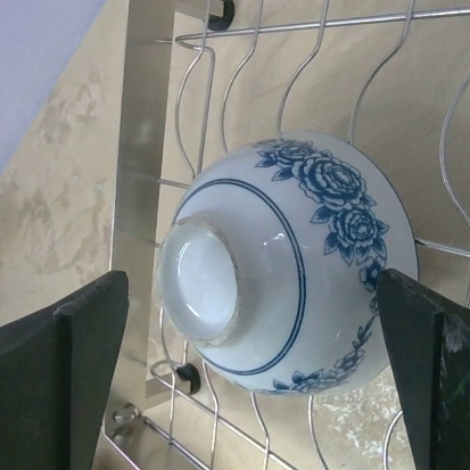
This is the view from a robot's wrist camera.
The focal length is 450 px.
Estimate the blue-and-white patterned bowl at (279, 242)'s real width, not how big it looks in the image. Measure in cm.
7.7 centimetres

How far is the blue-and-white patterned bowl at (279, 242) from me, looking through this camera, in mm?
150 millimetres

